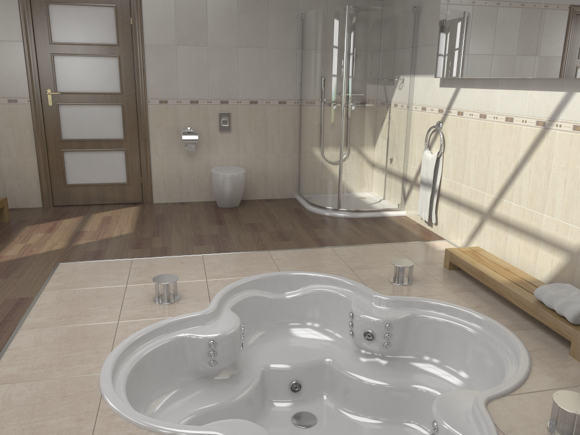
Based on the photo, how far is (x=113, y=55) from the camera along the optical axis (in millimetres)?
4817

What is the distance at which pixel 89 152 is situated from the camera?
5.02m

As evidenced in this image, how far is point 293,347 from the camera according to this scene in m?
3.24

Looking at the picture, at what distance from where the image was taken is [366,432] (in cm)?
283

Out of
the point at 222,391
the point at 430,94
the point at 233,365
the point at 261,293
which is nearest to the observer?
the point at 222,391

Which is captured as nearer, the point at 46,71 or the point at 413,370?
the point at 413,370

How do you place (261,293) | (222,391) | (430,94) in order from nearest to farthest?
(222,391) → (261,293) → (430,94)

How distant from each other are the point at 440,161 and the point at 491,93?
803 millimetres

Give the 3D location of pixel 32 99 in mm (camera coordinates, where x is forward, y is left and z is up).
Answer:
(4738, 2428, 1109)

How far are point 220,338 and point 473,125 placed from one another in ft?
7.96

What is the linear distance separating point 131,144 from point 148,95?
52 cm

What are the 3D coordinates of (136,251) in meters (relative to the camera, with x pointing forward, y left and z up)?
(3.79, 1.16, -0.26)

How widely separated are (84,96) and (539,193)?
4075 millimetres

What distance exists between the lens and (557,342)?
256 centimetres

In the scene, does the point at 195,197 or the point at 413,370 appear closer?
the point at 413,370

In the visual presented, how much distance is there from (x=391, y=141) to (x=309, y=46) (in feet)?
4.00

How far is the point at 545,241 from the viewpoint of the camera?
305cm

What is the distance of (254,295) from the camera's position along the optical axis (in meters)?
3.24

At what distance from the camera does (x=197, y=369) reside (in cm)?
273

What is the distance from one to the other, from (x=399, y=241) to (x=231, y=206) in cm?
181

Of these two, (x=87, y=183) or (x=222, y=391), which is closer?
(x=222, y=391)

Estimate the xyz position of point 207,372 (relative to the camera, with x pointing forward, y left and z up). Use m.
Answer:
(2.76, 0.46, -0.85)

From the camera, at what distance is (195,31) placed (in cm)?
491
